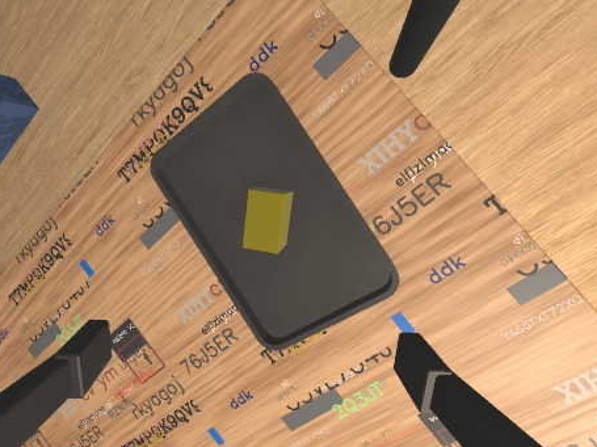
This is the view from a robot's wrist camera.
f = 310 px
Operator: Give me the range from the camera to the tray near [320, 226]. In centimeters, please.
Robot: Roughly 40 centimeters.
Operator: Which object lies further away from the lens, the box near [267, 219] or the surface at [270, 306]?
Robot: The surface at [270, 306].
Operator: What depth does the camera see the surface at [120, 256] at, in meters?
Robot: Roughly 0.45 meters.
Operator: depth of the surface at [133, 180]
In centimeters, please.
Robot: Roughly 43 centimeters.
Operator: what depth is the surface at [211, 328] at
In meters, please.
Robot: Roughly 0.45 meters.
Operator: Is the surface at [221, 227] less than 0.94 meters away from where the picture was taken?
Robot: Yes.
